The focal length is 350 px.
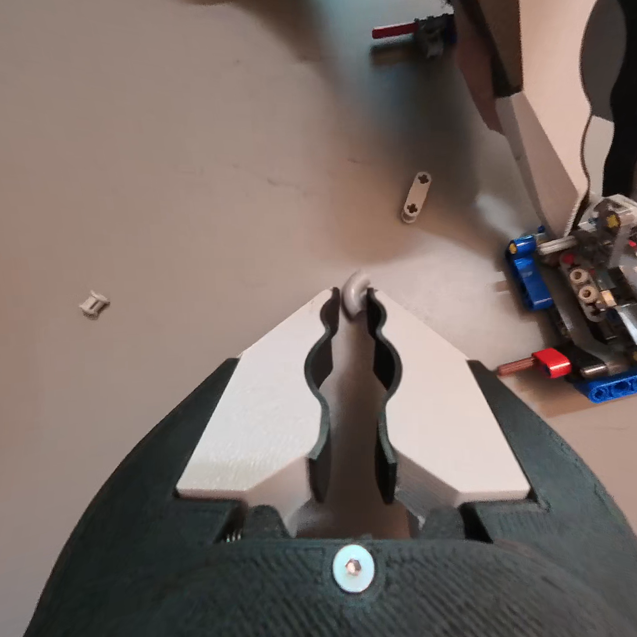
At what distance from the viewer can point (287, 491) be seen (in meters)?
0.07

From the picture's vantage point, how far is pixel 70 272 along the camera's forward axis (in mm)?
163

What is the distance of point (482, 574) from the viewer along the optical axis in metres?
0.05

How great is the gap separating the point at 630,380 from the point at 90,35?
289 mm

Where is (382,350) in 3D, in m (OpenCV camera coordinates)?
(0.019, 0.009, 0.101)

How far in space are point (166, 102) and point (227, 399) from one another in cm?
16.4

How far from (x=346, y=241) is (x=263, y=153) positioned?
6.0 centimetres

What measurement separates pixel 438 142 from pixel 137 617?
0.644 ft

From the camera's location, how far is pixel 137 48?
7.41 inches

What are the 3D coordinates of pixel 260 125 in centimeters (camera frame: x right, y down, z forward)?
(-2.7, -9.4, 17.7)

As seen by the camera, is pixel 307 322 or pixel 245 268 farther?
pixel 245 268

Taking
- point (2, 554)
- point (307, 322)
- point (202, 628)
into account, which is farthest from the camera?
point (2, 554)

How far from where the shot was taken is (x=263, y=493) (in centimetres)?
6.5

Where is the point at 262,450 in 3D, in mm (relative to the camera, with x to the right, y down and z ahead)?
(-11, 26, 71)

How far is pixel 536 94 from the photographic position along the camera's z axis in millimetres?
106

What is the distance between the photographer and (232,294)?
0.16 metres

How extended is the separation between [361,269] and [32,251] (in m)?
0.14

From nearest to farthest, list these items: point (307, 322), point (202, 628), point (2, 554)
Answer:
1. point (202, 628)
2. point (307, 322)
3. point (2, 554)

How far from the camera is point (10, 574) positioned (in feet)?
0.45

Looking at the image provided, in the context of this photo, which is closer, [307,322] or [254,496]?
[254,496]

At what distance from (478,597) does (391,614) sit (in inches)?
0.47

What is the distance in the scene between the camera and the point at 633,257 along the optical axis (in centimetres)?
12.1

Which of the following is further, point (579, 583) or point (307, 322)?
point (307, 322)
